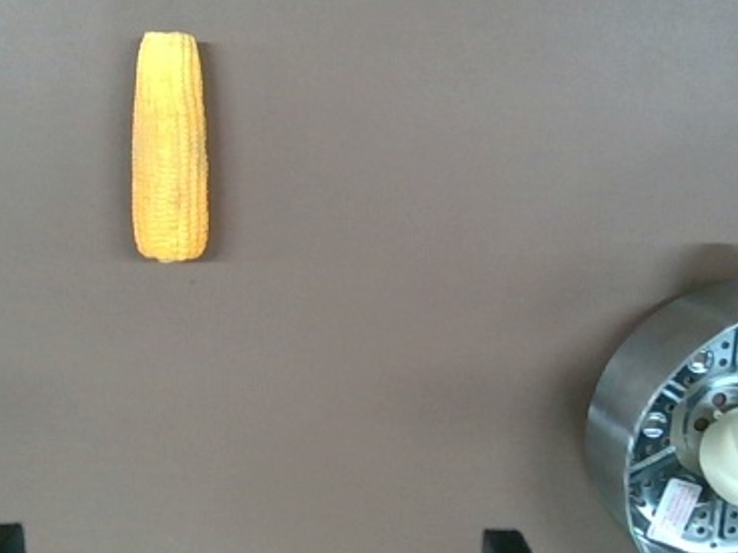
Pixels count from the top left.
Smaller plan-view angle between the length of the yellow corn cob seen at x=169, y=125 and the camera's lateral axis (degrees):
87
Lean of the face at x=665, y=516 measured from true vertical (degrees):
87
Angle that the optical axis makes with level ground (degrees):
77
